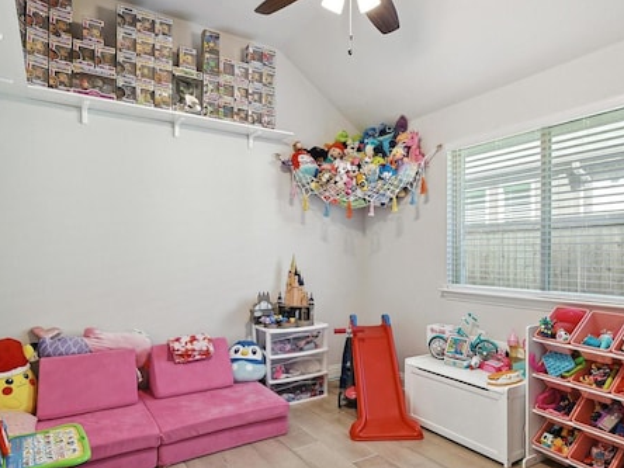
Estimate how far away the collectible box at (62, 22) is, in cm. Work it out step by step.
Endpoints: (58, 9), (58, 36)
Physical span ~ 18.6 cm
Span in pixels = 36 - 9 = 27 px
Focal length ~ 430 px
Distance = focal length * physical span / span in pixels = 430 * 18.6 / 27 = 296.2 cm
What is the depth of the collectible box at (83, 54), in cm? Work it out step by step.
Endpoints: (84, 39), (84, 65)
Physical span ~ 18.4 cm
Span in pixels = 65 - 39 = 26 px
Distance = focal length * physical span / span in pixels = 430 * 18.4 / 26 = 304.3 cm
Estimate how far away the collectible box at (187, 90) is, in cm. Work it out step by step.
Endpoints: (187, 69), (187, 112)
Physical span ~ 33.8 cm
Span in pixels = 112 - 69 = 43 px
Distance = focal length * physical span / span in pixels = 430 * 33.8 / 43 = 338.0 cm
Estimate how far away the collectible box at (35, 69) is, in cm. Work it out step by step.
Endpoints: (36, 57), (36, 84)
Physical span ~ 18.0 cm
Span in pixels = 84 - 57 = 27 px
Distance = focal length * physical span / span in pixels = 430 * 18.0 / 27 = 286.7 cm
